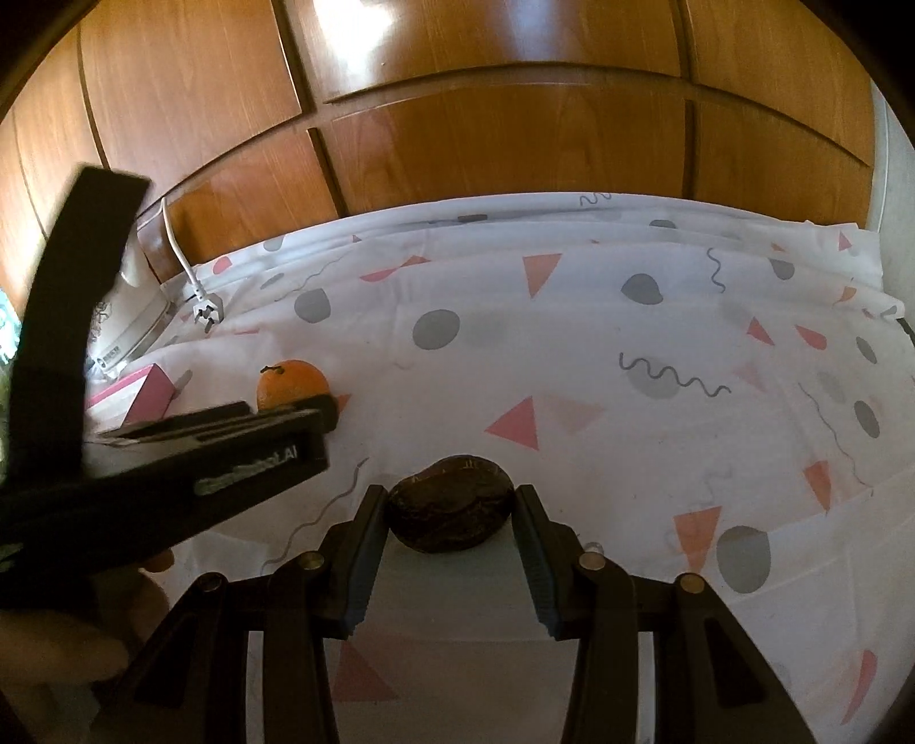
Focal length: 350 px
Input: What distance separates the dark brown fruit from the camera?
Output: I'd say 4.1 inches.
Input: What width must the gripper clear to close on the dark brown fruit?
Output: 1.6 inches
